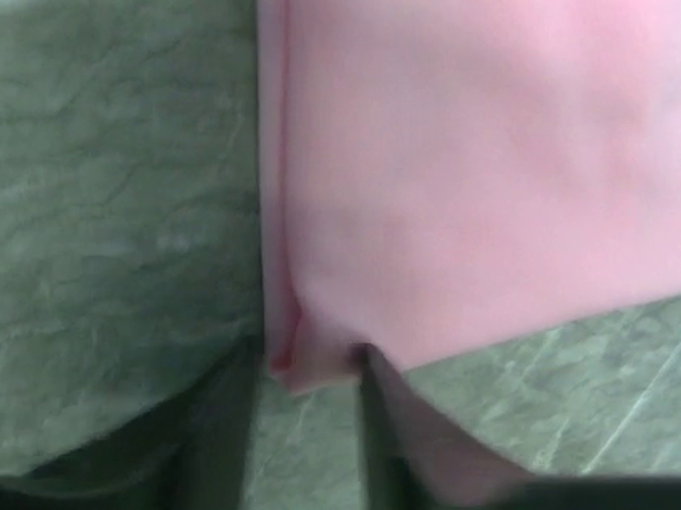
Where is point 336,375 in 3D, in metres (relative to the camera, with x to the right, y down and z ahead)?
(-0.001, 0.031, 0.158)

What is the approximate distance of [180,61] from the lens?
11.7 cm

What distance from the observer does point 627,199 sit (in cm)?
17.6

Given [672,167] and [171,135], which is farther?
[672,167]

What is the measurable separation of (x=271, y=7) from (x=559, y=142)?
0.261 ft

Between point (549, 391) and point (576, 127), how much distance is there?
103 millimetres

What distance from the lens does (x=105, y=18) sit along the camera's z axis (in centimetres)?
10.9

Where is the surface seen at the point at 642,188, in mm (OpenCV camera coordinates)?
(85, -19, 177)

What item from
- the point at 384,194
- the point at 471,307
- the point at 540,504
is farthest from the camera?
the point at 471,307

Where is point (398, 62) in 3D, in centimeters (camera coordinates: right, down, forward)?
(1.2, -4.0, 13.2)

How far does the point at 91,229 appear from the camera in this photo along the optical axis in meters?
0.122

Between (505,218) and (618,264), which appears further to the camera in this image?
(618,264)

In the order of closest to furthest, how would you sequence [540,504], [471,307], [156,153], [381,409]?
[540,504] → [381,409] → [156,153] → [471,307]

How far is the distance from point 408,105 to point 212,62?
4.3cm

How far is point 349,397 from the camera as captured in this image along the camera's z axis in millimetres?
174

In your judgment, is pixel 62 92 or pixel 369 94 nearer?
pixel 62 92

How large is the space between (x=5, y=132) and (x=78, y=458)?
0.203 feet

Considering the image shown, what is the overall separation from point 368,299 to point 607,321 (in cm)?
11.2

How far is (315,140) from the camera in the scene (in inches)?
5.21

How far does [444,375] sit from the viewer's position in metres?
0.189

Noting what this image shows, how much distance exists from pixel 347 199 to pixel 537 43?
0.056 m

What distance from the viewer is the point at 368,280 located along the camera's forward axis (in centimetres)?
14.9

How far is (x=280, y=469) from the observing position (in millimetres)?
172
